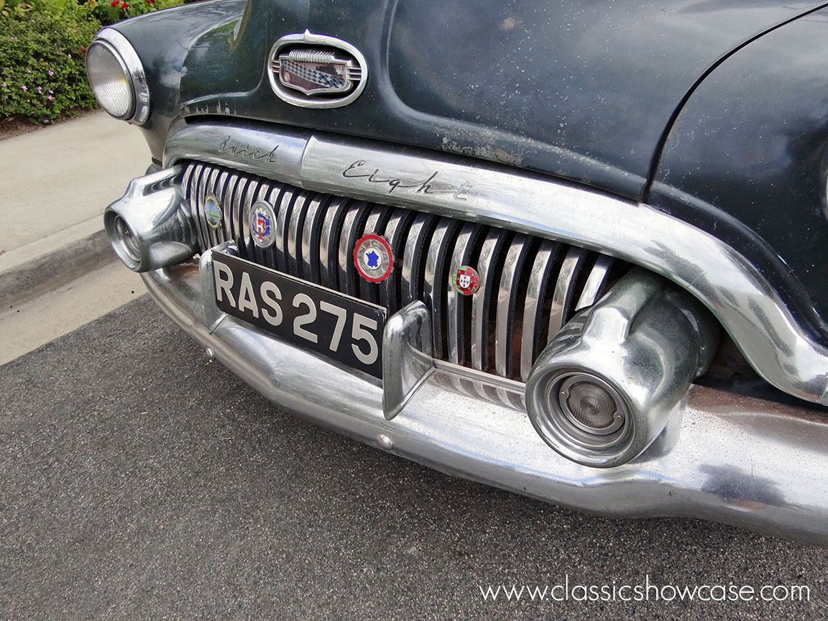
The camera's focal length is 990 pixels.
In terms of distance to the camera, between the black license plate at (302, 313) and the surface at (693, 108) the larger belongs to the black license plate at (302, 313).
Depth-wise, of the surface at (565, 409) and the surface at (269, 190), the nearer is the surface at (565, 409).
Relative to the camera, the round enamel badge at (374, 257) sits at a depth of 1.6 m.
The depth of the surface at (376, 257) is 1.6 m.
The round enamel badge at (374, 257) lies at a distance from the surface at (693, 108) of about 0.6 m.
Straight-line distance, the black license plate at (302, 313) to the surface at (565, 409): 0.5 m.
